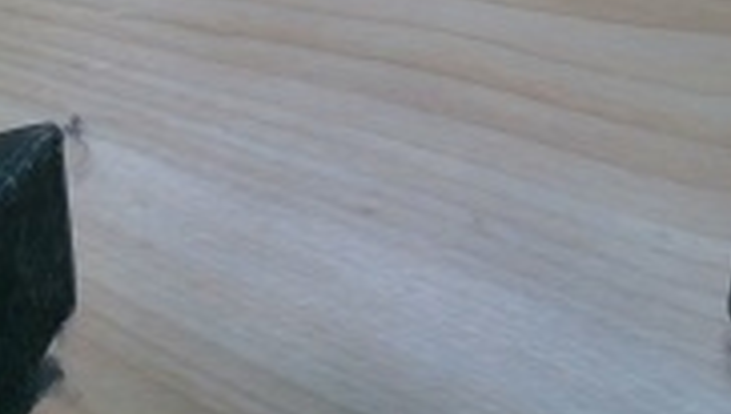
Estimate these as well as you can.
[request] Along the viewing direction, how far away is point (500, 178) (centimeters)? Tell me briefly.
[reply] From the viewpoint of this photo, point (500, 178) is 16.5 cm away.
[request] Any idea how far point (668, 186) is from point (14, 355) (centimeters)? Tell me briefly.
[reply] A straight line from point (668, 186) to point (14, 355) would be 12.3 cm long.
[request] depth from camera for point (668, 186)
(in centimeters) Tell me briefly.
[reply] Relative to the camera, point (668, 186) sits at a depth of 16.5 cm.
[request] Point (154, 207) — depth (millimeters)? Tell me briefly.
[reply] The distance between the lens and point (154, 207) is 161 mm.
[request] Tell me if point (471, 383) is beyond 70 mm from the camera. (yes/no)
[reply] Yes
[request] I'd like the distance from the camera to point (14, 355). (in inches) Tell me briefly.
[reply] Point (14, 355) appears at a camera distance of 3.3 in.
